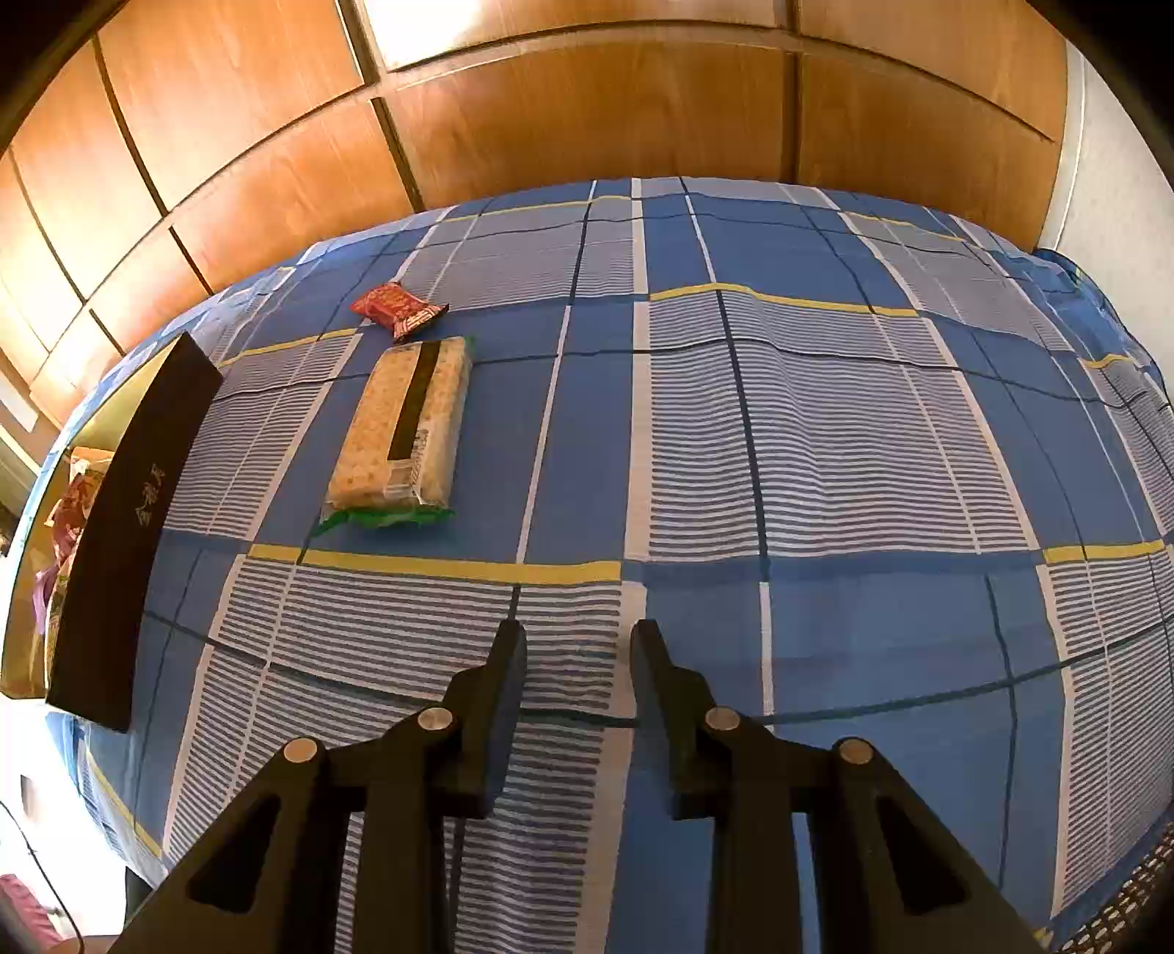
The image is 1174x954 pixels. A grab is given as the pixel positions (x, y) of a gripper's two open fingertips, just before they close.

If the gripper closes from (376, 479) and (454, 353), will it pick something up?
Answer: No

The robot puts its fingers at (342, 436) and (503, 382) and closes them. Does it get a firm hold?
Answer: Yes

